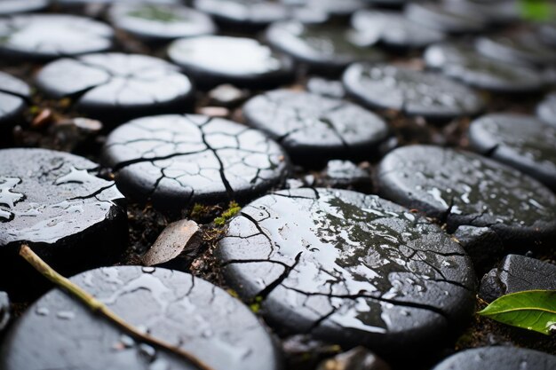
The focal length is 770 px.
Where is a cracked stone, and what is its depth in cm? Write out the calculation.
Location: (348, 270)
Edge pixels: (224, 238), (472, 302)
Apparent span = sqrt((472 - 224)^2 + (302 - 238)^2) = 256 px
Physical span: about 15.0 cm
Distance = focal length * physical span / apparent span = 770 * 15.0 / 256 = 45.1 cm
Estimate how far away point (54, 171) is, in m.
0.505
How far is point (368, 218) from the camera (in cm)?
49.5
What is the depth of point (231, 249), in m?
0.453
